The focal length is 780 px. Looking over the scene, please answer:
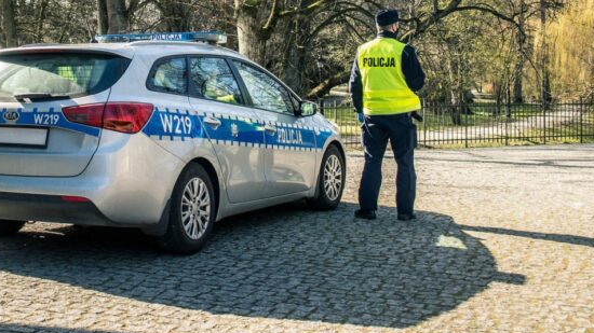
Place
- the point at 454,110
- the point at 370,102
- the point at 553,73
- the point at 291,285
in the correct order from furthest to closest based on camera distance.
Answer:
the point at 553,73, the point at 454,110, the point at 370,102, the point at 291,285

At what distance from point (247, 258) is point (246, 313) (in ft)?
4.99

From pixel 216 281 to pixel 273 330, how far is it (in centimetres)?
115

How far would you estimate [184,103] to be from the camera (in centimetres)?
606

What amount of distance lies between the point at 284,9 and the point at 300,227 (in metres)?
10.4

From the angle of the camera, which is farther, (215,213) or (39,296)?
(215,213)

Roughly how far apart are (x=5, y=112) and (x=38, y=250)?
1.20 meters

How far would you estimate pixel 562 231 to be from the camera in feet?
23.9

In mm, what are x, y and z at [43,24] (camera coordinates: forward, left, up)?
(26624, 8639, 4869)

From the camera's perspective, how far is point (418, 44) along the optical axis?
23364 millimetres

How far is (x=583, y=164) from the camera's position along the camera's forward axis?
602 inches

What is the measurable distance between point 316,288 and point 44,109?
2294 millimetres

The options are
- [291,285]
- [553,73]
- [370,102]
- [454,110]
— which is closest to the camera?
[291,285]

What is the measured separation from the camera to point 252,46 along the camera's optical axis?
1480 centimetres

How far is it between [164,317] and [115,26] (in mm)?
10932

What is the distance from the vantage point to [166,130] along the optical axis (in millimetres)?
5759

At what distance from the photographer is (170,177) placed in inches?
227

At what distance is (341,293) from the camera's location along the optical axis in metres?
5.00

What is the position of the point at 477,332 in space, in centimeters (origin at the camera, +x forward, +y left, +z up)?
(421, -98, -90)

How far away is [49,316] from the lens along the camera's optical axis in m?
4.44

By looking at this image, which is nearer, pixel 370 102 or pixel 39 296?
pixel 39 296

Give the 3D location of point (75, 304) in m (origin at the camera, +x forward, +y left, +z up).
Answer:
(4.69, 1.32, -0.82)

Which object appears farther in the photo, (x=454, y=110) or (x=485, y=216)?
(x=454, y=110)
